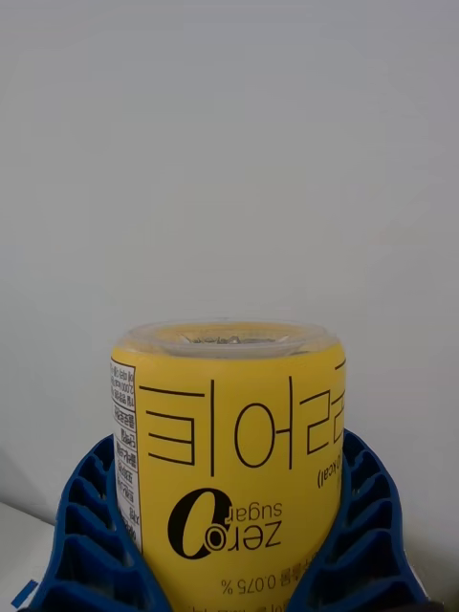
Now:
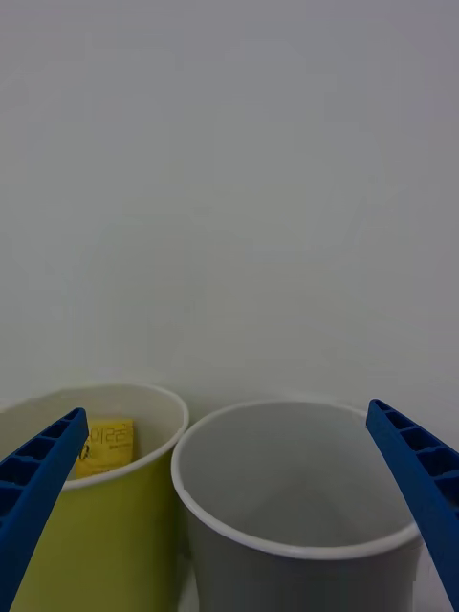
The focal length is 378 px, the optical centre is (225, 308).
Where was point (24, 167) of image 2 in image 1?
[154, 251]
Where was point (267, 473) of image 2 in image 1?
out of view
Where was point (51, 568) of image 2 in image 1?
out of view
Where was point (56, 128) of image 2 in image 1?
[195, 198]
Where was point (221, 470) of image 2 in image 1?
out of view
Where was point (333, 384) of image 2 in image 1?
out of view
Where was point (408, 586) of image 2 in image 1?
out of view
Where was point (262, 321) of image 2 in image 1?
out of view
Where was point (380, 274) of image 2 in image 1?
out of view
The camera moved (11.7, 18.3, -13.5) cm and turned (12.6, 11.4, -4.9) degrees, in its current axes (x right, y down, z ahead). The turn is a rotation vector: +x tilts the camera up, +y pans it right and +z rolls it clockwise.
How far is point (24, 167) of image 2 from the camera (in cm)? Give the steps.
In image 1: (154, 251)
Lens distortion: small
Corrected for the turn = (154, 251) rotated by (-12.6, -11.4, 4.9) degrees = (75, 324)
Parallax in y = 324 - 167 = 157 px
Pixels from centre = 324 - 308 = 16 px
Depth = (focal length * move down - pixels from centre * move ahead) / parallax = (378 * 18.3 - 16 * (-13.5)) / 157 = (6917.4 - (-216)) / 157 = 7133.4 / 157 = 45.4 cm
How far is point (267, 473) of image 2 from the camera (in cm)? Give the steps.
In image 1: out of view, so can't triangulate
Depth by eye ~ 40.2 cm
